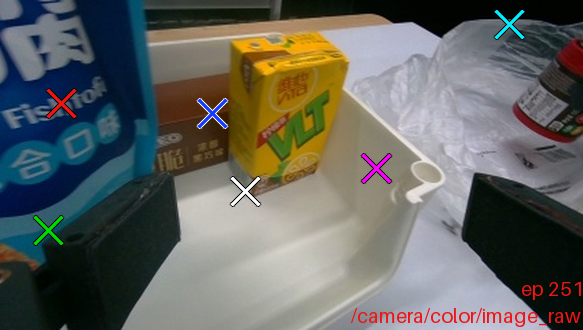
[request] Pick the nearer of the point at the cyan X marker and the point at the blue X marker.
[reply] the point at the blue X marker
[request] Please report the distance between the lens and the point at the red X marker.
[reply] 10.3 centimetres
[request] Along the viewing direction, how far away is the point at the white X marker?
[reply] 23.5 centimetres
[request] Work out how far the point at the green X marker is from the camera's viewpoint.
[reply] 11.8 centimetres
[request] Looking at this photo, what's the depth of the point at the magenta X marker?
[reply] 20.1 centimetres
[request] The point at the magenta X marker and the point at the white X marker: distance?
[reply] 10.1 centimetres
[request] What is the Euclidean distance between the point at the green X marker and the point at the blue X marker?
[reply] 12.0 centimetres
